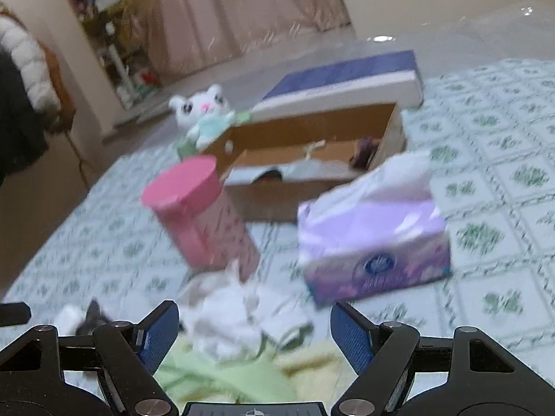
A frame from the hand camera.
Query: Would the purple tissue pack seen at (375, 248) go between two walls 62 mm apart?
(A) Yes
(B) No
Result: B
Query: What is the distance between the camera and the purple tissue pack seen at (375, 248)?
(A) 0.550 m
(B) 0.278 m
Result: B
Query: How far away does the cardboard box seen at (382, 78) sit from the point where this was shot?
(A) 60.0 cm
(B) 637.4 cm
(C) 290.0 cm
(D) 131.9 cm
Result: A
